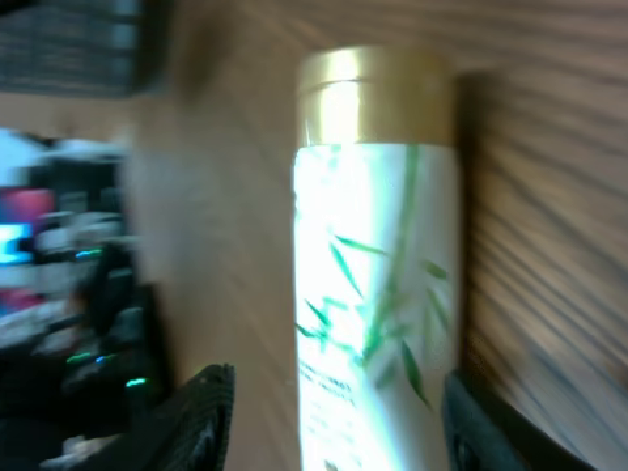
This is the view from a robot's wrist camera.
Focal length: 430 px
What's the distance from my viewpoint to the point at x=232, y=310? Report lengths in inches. 12.1
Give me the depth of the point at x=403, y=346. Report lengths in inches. 4.4
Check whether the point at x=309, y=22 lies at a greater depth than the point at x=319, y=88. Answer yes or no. yes
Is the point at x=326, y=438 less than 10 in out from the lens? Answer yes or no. yes
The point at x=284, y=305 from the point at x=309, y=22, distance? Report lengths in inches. 6.0
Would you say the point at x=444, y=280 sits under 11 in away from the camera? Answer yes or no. yes
